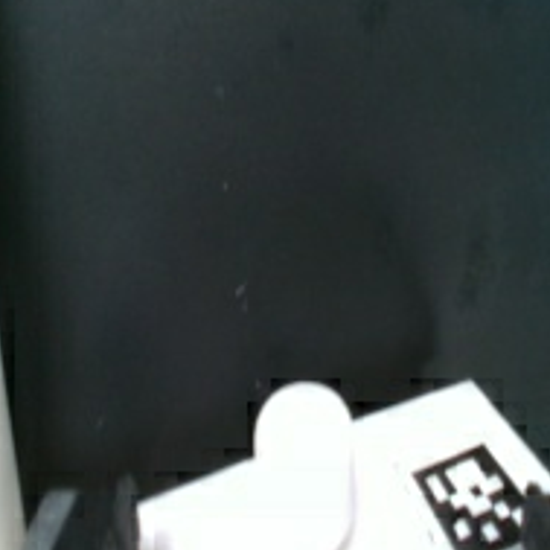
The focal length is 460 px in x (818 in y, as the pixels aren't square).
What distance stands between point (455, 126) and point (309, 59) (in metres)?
0.04

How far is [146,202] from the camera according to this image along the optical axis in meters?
0.10

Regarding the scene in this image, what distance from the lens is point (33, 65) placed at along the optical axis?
0.10 meters

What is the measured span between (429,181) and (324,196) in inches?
1.18

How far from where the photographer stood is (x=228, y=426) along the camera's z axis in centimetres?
11.7

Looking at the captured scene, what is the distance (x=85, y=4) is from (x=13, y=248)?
33 millimetres

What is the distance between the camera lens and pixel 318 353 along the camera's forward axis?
0.396 ft

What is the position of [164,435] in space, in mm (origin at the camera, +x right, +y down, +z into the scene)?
(-27, 22, 113)

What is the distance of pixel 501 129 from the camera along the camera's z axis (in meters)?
0.12

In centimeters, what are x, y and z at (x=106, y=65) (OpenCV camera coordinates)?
(-3.5, -2.5, 9.9)

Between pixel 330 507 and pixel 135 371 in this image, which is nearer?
pixel 330 507

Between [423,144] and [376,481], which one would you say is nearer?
[376,481]

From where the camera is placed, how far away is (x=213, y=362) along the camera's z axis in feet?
0.37

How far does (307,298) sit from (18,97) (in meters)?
0.07

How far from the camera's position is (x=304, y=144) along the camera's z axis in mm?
111

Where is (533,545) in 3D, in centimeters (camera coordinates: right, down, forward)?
(4.6, 2.7, 7.9)

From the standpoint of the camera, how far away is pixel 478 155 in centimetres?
12.4

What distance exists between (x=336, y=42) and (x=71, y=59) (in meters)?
0.06

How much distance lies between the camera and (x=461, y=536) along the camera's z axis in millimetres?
87

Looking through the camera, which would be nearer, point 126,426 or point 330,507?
point 330,507

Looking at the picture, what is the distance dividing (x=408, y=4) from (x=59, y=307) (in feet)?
0.30
